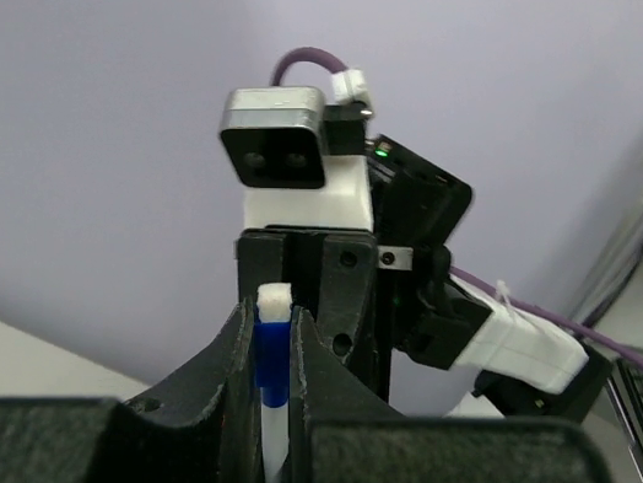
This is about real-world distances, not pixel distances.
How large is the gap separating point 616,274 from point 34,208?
0.82m

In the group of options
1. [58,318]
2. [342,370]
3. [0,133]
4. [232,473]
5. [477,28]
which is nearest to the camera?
[232,473]

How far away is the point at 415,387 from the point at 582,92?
0.47 meters

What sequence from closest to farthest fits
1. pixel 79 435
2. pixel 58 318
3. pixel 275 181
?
pixel 79 435, pixel 275 181, pixel 58 318

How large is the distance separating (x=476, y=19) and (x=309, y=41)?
0.675 ft

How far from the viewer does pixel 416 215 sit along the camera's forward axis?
0.902 ft

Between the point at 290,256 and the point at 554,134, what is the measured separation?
55.8cm

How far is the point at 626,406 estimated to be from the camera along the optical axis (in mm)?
537

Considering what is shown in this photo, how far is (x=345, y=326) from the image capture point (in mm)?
184

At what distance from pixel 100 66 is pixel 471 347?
0.59 meters

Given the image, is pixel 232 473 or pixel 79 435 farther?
pixel 232 473

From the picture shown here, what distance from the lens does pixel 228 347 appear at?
106 mm

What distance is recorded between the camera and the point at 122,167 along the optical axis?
0.68m

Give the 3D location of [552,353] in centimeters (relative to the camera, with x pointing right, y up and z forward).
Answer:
(20.1, -9.8, 42.2)

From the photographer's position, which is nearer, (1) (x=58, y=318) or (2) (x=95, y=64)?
(2) (x=95, y=64)

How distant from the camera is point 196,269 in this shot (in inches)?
28.25

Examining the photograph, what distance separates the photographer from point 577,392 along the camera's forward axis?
448 mm

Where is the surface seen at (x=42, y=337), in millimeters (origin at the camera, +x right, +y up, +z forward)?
(-464, -159, 765)

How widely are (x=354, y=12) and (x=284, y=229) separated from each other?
487mm

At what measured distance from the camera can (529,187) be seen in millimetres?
663

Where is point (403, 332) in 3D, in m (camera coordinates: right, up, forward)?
(0.052, -0.058, 0.306)

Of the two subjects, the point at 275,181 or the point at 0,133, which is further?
the point at 0,133

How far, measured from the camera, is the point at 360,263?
7.47 inches
